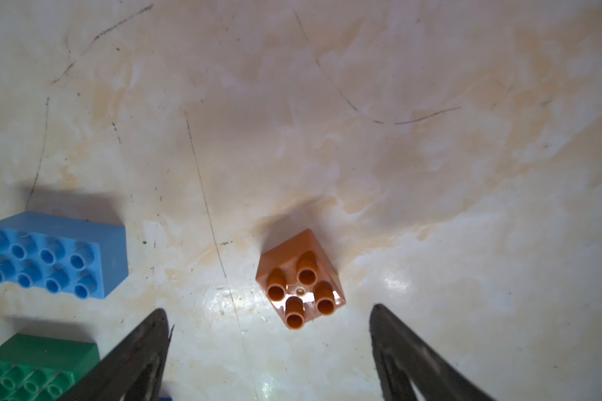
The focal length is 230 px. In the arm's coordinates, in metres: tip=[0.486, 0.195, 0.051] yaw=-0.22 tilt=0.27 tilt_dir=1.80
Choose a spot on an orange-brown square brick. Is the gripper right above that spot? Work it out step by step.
Orange-brown square brick: pixel (299, 278)
Going straight down, the gripper lands at: (273, 298)
Gap right in the image ≈ 0.012 m
Gap up in the image ≈ 0.011 m
Image right, in the arm's axes = (cos(yaw), sin(yaw)) = (cos(-0.22), sin(-0.22)) = (0.976, -0.218)
Image up, in the arm's axes = (-sin(yaw), cos(yaw)) = (0.218, 0.976)
Move = gap right * image right + gap up * image up = 0.012 * (0.976, -0.218) + 0.011 * (0.218, 0.976) = (0.014, 0.008) m
Target = tip + move = (0.486, 0.195) + (0.014, 0.008) = (0.500, 0.203) m
Length of the move = sqrt(0.014^2 + 0.008^2) = 0.016 m
Lined up (within 0.02 m)? 0.016 < 0.02, so yes
